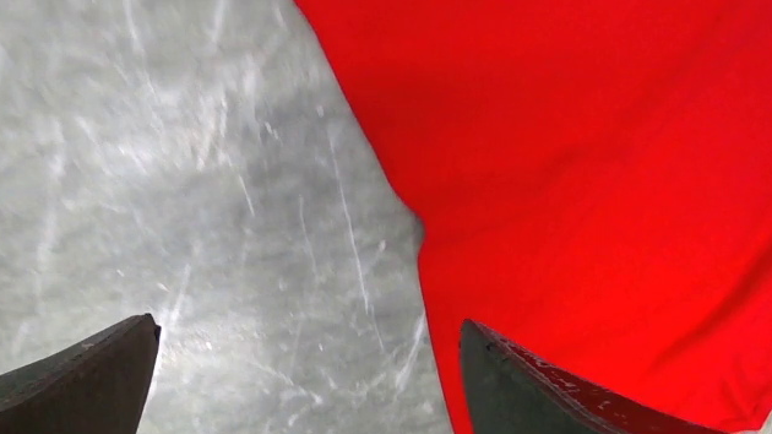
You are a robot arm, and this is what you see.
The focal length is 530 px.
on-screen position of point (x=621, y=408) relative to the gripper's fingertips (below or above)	below
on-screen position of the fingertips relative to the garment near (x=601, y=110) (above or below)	below
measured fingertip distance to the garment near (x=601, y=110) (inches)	8.6
